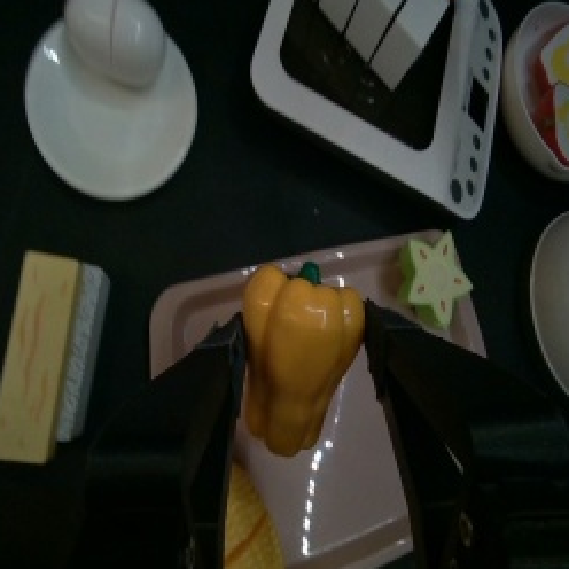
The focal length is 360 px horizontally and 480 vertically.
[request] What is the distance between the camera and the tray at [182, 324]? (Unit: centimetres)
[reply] around 22.2 centimetres
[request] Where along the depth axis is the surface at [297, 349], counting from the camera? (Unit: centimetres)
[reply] around 12.2 centimetres
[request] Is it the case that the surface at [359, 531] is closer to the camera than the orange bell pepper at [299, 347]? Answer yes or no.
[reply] no
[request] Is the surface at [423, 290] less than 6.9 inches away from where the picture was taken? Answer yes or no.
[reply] no
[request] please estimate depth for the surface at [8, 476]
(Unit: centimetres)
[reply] around 19.0 centimetres
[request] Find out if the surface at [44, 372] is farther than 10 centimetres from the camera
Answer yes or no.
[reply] yes
